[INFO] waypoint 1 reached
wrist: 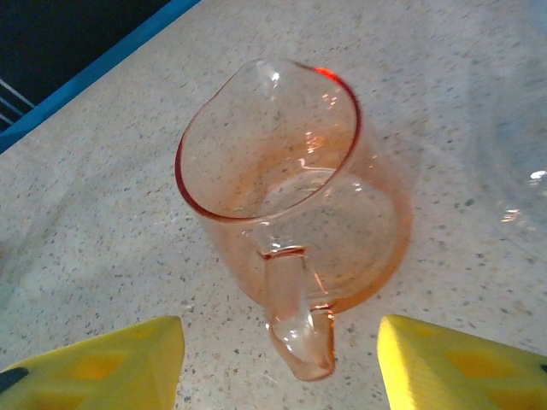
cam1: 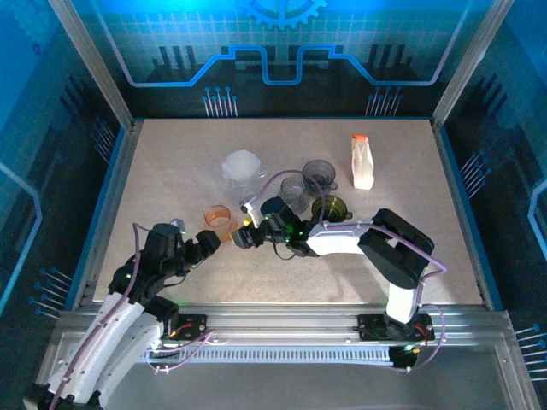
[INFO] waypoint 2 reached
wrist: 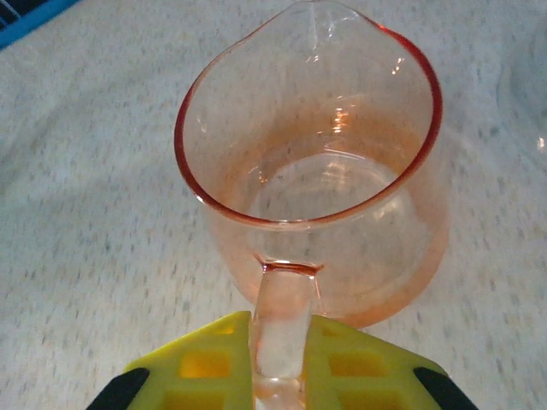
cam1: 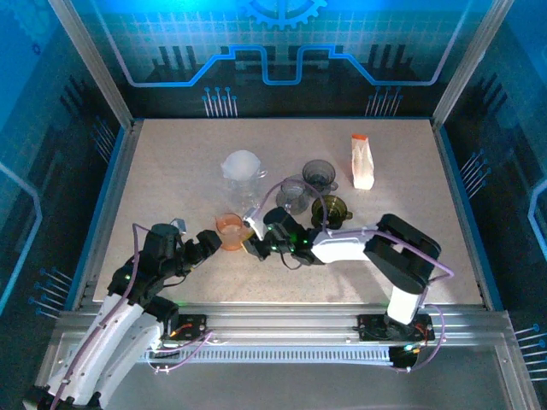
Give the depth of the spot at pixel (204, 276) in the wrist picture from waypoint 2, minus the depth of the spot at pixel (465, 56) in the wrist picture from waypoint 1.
-4.6 cm
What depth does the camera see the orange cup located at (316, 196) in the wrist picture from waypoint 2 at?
17.5 cm
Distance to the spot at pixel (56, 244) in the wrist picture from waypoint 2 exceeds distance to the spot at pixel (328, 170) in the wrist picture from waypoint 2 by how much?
3.3 cm
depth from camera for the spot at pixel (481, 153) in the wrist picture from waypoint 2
16.5 cm
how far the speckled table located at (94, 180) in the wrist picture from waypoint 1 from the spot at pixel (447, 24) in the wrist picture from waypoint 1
31.4 cm
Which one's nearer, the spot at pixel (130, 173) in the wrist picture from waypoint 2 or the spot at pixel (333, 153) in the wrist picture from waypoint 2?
the spot at pixel (333, 153) in the wrist picture from waypoint 2
